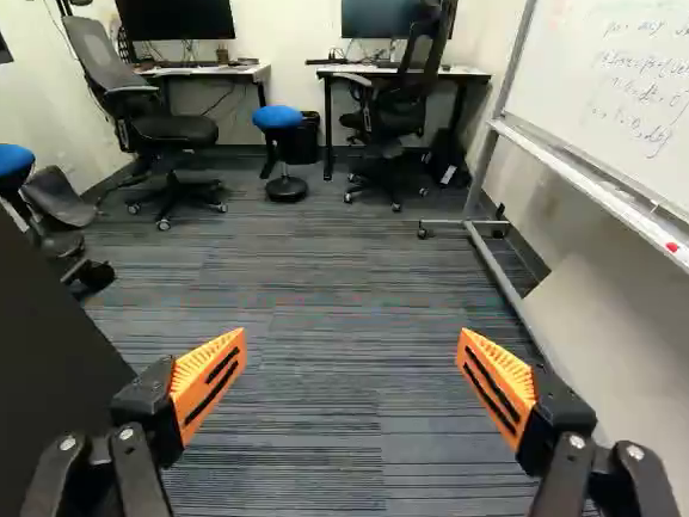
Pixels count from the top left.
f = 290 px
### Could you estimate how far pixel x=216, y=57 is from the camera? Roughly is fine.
Approximately 2.4 meters

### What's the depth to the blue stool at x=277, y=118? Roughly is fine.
Approximately 1.8 meters

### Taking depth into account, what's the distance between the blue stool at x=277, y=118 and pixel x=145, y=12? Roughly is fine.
Approximately 1.4 meters

